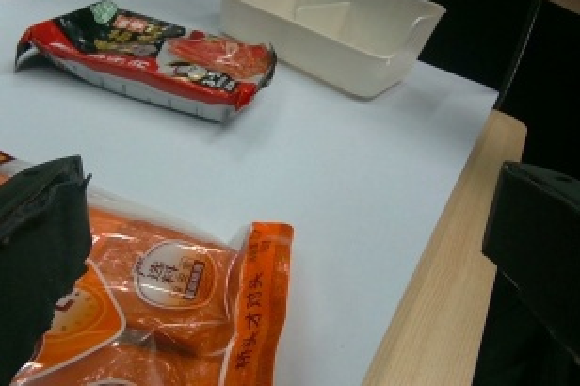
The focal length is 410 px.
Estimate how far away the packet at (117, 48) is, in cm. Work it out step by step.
Physical size: about 19.2 cm
Endpoints: (34, 26), (261, 88)
Size in pixels = sqrt((261 - 34)^2 + (88 - 26)^2) = 235 px
Depth = focal length * physical size / size in pixels = 410 * 19.2 / 235 = 33.5 cm
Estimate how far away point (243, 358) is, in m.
0.154
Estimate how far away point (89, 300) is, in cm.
15.3
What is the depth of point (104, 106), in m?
0.313
